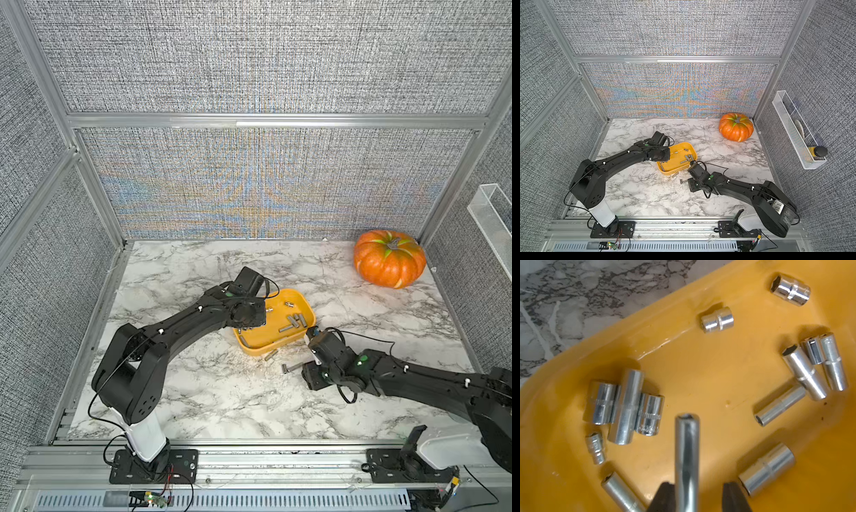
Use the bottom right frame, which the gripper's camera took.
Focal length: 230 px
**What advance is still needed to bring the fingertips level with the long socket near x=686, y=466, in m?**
0.012

